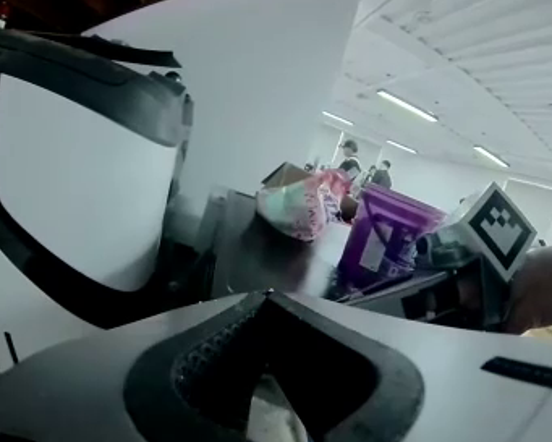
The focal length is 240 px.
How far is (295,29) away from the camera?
4.231ft

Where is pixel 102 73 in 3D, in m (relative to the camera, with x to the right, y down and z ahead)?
(-0.251, -0.203, 0.262)

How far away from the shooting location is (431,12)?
1462 mm

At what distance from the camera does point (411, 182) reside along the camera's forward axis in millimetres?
5356

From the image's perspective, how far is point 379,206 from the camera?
405 mm

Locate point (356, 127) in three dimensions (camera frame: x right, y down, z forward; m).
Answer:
(1.658, -1.843, 4.569)

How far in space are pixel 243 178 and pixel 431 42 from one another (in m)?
2.454

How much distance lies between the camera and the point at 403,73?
2731 millimetres

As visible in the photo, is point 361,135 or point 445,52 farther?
point 361,135

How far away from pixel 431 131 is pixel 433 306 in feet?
17.380

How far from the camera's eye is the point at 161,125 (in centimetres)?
35.5

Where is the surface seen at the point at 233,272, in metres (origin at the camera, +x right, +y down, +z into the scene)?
(-0.056, 0.071, 0.331)

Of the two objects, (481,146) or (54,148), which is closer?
(54,148)

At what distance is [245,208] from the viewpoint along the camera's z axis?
2.024 feet

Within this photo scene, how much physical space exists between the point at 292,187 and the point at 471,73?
3236mm

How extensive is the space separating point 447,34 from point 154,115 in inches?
109.58

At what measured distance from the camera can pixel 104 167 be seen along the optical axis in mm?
300

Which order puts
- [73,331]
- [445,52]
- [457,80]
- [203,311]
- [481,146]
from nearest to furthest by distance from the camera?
[203,311], [73,331], [445,52], [457,80], [481,146]

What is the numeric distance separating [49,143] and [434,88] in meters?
3.985

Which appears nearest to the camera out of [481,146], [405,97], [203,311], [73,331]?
[203,311]

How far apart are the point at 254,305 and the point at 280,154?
161.0cm

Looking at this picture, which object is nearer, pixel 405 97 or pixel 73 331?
pixel 73 331

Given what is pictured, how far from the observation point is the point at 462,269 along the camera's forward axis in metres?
0.170
